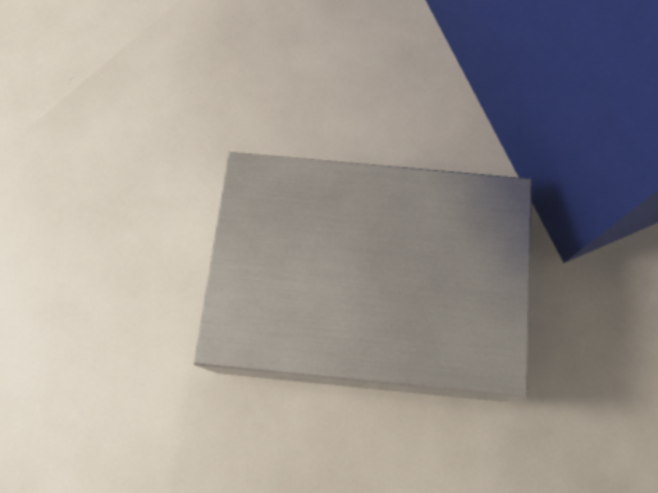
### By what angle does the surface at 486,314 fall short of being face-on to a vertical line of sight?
0 deg

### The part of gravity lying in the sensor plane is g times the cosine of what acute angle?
75 deg

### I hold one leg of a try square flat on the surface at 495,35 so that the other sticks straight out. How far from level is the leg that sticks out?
0 deg

